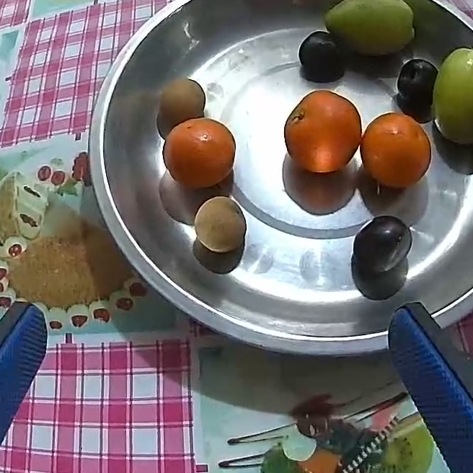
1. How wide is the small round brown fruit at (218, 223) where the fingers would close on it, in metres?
0.024 metres
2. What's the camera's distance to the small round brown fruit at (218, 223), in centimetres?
20.7 centimetres
